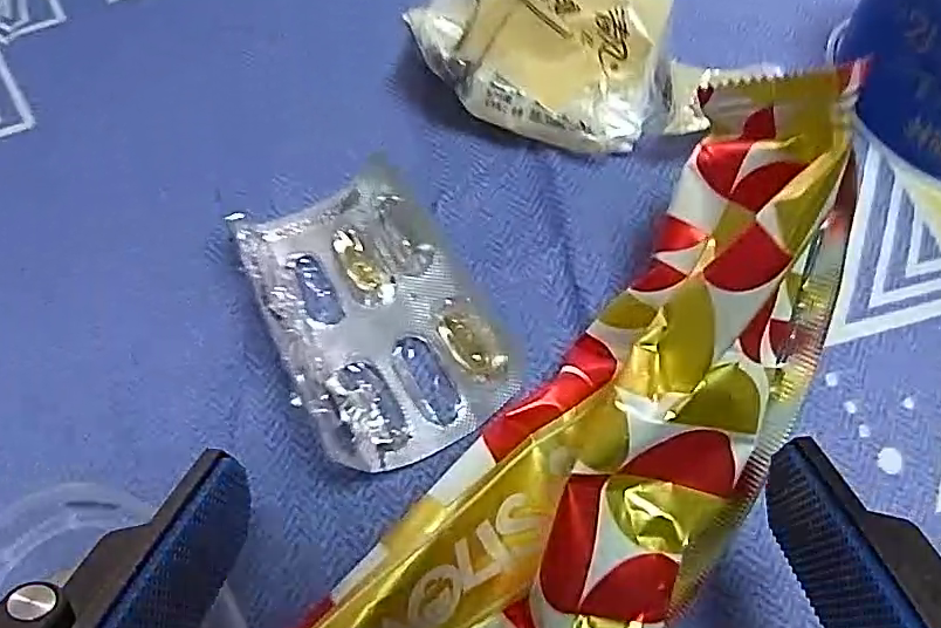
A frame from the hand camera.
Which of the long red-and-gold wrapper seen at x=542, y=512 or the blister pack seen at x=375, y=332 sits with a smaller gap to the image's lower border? The long red-and-gold wrapper.
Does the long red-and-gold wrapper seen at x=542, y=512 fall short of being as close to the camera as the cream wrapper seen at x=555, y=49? No.
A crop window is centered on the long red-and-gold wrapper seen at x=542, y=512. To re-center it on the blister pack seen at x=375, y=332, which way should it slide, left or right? Left.
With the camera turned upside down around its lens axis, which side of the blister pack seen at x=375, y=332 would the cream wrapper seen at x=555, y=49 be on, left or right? Left.
